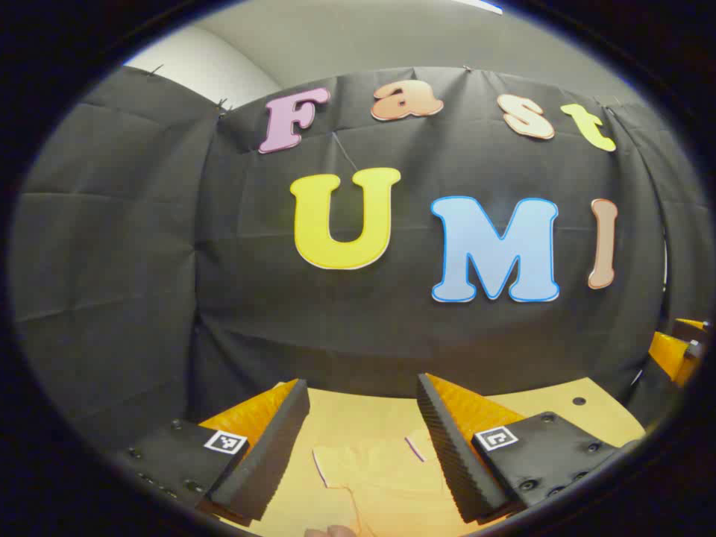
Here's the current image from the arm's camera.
Please determine how far apart the surface at (313, 297) and the surface at (250, 206) are. In millimetres, please.
439 mm
Please determine how far apart the surface at (358, 207) and the surface at (536, 133) are. In millimetres, please.
712 mm
Please determine how far apart the surface at (353, 180) and the surface at (261, 204) are. In millimetres, please.
336 mm
Report the depth value at the surface at (353, 180). In millimetres, please.
687 mm
Find out if the surface at (536, 133) is farther than 200 mm from the camera
(yes/no)
yes
Could you check if the surface at (313, 297) is closer to the camera than 300 mm? (yes/no)
no
What is the depth value of the surface at (358, 207) (millimetres)?
690 mm
